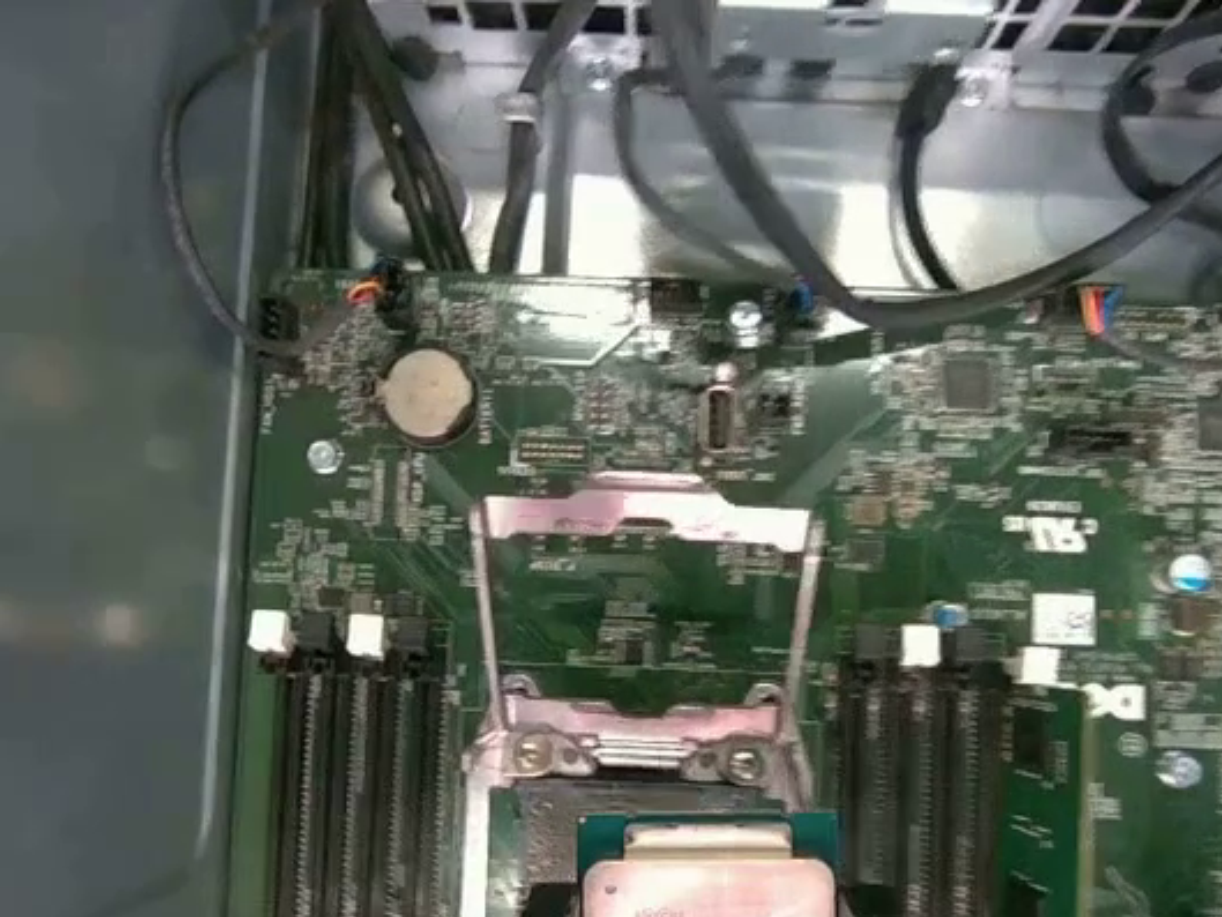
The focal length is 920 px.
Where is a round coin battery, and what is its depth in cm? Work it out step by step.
Pixel: (426, 393)
Edge pixels: (392, 358), (463, 430)
Span in pixels = sqrt((463 - 392)^2 + (430 - 358)^2) = 101 px
True span: about 2.3 cm
Distance = focal length * true span / span in pixels = 920 * 2.3 / 101 = 21.0 cm
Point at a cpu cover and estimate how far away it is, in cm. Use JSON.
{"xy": [643, 516], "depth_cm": 20.6}
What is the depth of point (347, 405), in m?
0.209
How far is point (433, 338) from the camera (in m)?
0.210
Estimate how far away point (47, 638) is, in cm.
14.4
